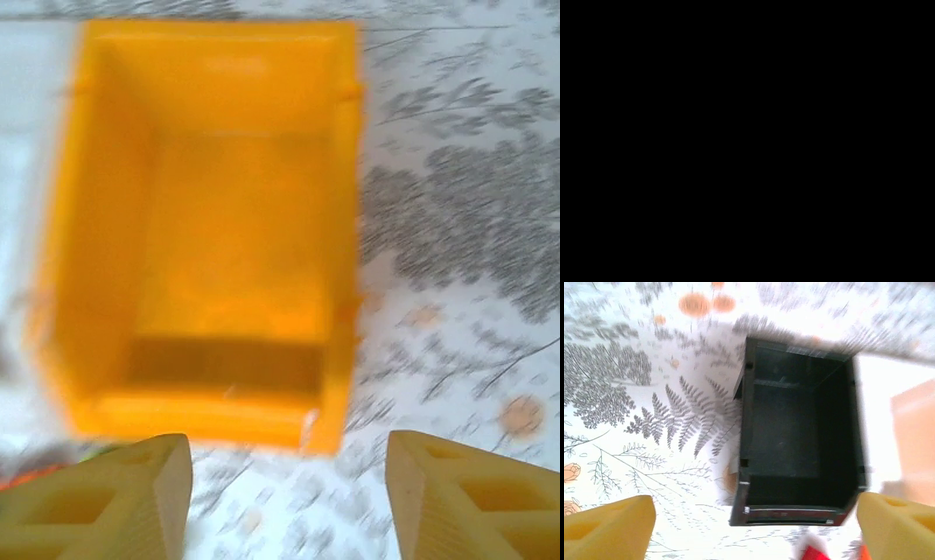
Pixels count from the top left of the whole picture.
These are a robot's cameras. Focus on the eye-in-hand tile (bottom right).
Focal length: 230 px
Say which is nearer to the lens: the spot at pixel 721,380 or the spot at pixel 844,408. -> the spot at pixel 844,408
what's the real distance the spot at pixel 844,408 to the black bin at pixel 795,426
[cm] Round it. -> 7 cm
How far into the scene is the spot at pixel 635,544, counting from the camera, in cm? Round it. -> 8 cm
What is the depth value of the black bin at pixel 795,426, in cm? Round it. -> 29 cm
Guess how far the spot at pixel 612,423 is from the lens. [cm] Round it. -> 25 cm
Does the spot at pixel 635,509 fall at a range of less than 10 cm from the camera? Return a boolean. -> true
